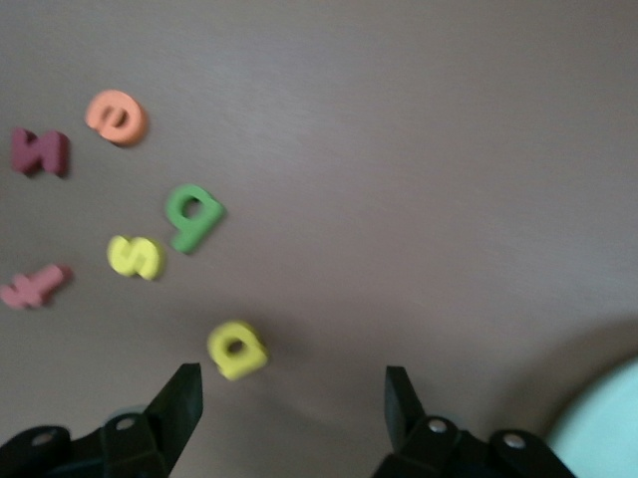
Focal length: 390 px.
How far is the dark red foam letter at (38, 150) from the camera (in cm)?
18.8
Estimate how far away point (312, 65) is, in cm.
20.3
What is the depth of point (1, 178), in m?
0.203
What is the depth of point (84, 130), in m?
0.203
